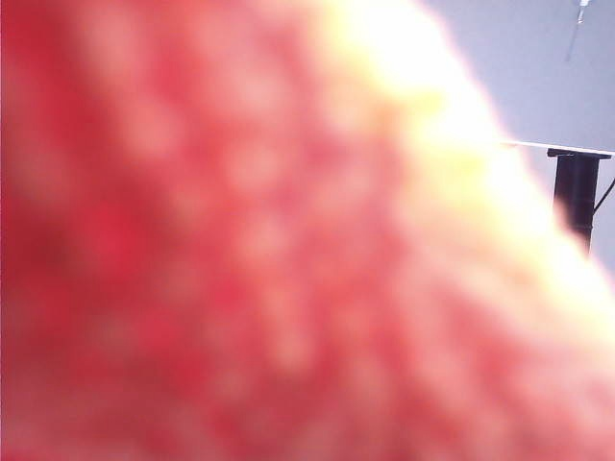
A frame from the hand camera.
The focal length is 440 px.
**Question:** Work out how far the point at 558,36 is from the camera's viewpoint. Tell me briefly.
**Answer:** Looking through the camera, the point at 558,36 is about 44.2 centimeters away.

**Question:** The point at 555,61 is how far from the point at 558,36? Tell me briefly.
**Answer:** The real-world distance between the point at 558,36 and the point at 555,61 is approximately 2.6 centimeters.

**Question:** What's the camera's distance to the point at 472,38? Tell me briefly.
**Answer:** The distance from the camera to the point at 472,38 is 46.5 centimeters.

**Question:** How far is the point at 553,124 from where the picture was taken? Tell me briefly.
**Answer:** The depth of the point at 553,124 is 49.0 centimeters.

